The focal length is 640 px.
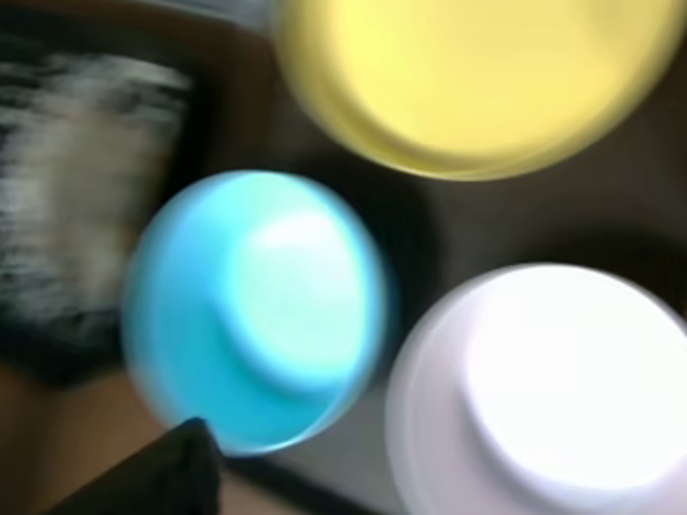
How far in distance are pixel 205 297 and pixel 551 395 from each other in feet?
0.558

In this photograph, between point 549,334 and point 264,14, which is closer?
point 549,334

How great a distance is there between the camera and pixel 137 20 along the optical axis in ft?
1.246

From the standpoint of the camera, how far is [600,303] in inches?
8.65

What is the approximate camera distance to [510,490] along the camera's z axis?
25.6 cm

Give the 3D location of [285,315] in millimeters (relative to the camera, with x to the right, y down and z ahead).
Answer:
(-26, 28, 315)

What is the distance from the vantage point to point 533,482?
0.255 metres

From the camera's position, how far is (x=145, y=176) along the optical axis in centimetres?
36.8

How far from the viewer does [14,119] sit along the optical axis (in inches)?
16.44

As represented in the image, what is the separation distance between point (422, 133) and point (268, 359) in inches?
5.21

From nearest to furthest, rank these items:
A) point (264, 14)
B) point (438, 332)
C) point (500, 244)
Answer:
1. point (438, 332)
2. point (500, 244)
3. point (264, 14)

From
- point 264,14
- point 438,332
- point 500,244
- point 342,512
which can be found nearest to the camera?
point 438,332

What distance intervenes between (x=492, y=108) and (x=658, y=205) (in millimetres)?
85

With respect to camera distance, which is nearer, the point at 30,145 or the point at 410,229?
the point at 410,229

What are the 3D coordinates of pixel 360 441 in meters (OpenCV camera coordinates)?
(0.009, 0.086, 0.300)

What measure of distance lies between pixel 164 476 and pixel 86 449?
0.322 metres

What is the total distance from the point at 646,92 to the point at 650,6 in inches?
1.37

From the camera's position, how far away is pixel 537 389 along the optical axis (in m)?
0.256

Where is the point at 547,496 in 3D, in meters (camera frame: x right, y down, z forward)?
(0.084, 0.098, 0.252)

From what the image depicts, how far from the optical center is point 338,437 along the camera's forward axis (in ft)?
1.001

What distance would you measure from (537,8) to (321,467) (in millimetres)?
235

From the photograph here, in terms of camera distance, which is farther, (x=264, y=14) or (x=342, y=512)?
(x=264, y=14)

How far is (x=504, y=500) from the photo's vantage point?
9.98 inches
